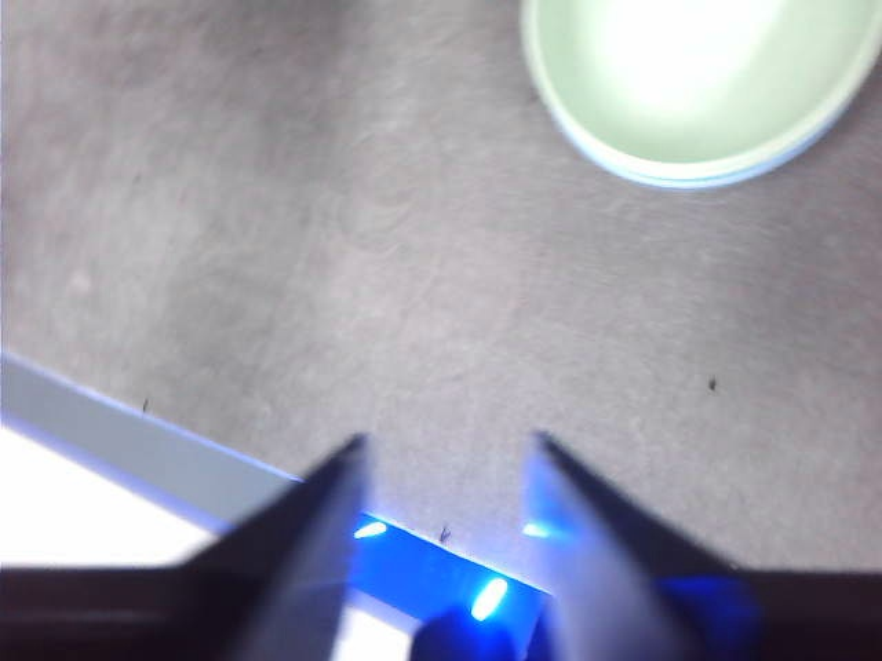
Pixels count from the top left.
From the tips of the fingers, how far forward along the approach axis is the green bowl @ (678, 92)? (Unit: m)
0.232
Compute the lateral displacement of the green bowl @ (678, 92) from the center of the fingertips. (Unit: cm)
11.9 to the right
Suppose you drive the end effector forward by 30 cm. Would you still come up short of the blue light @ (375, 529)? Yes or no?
no
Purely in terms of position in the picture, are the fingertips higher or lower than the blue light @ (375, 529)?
higher
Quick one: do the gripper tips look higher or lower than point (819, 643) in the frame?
higher
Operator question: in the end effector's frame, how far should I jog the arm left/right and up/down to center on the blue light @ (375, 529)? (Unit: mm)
44 to the left, then 167 down
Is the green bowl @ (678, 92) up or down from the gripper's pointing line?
up
